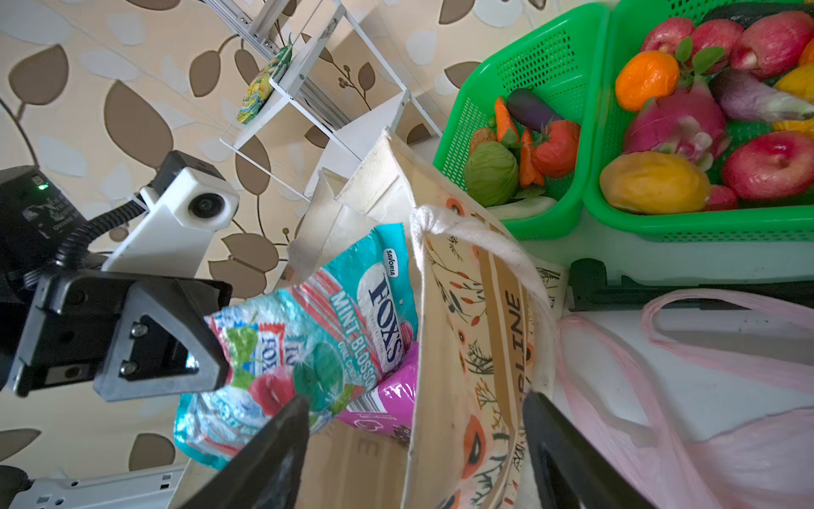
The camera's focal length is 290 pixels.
the cabbage distance from fingertips:
381 millimeters
camera-to-teal mint packet distance:
163 millimeters
end effector to the pink plastic bag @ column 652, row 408 axial:
110 millimeters
